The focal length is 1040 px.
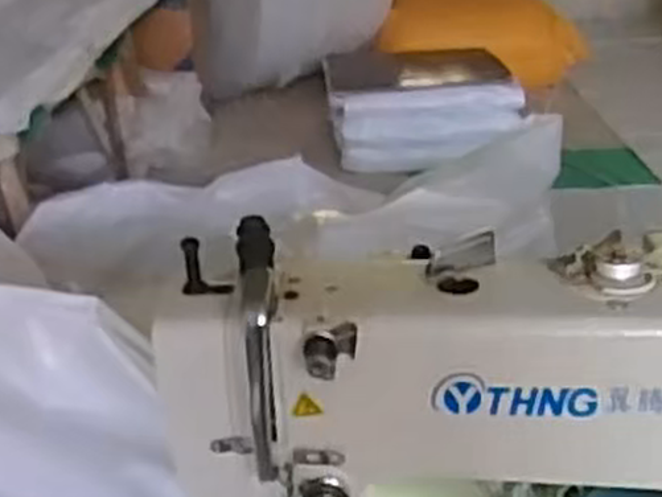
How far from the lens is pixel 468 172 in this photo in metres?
2.19

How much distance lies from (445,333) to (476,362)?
2.2cm

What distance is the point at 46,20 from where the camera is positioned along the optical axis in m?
2.56

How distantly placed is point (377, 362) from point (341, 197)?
1962 mm

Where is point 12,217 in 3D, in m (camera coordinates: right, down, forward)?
(-0.646, -0.063, 2.287)

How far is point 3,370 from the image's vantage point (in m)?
0.74

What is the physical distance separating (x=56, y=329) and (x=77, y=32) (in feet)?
6.55

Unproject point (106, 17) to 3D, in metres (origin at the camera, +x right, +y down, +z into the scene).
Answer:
(-0.547, -0.575, 2.736)

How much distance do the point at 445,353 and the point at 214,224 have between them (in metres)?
1.93

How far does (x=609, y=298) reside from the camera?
0.52 metres

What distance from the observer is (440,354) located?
513 millimetres

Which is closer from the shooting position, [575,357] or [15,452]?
[575,357]

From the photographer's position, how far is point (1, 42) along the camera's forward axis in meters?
2.47

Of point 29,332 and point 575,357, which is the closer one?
point 575,357

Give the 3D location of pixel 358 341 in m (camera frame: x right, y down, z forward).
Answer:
(0.014, 0.045, 0.504)

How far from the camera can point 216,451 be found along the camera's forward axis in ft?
1.79

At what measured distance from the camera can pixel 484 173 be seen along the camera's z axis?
2197 millimetres

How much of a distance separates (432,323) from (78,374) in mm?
312

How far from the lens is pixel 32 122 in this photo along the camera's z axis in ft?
7.68
